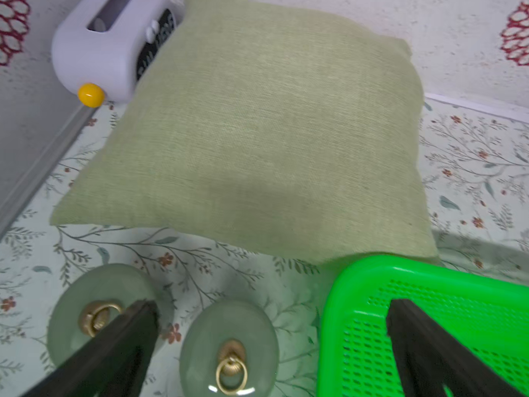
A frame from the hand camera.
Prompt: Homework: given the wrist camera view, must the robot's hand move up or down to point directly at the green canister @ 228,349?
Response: Down

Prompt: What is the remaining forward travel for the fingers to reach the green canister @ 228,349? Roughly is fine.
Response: 6 cm

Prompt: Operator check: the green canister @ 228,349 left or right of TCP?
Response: Left

